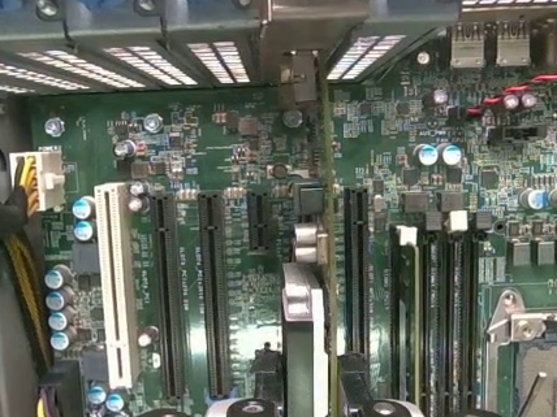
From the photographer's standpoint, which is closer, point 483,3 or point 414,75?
point 483,3

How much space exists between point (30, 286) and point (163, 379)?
6.9cm

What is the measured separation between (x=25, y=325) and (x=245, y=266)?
0.097 metres

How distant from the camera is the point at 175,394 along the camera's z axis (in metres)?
0.228

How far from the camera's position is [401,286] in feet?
0.723

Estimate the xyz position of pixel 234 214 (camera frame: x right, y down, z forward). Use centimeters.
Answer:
(-1.9, 0.3, 22.1)

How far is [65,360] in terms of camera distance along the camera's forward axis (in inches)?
8.94

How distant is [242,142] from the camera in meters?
0.217

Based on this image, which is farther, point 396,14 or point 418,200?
point 418,200

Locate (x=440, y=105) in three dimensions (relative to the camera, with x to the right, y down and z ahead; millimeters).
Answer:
(68, -43, 214)

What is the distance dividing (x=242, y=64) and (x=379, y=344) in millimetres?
138

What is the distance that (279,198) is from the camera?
21.9 cm

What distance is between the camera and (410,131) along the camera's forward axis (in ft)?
0.709

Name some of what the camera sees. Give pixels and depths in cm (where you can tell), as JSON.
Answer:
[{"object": "gpu", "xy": [303, 324]}, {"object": "green motherboard", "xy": [475, 129], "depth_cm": 21.6}]

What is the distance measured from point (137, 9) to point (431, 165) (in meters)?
0.149

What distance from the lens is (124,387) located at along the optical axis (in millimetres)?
227

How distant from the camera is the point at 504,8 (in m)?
0.175
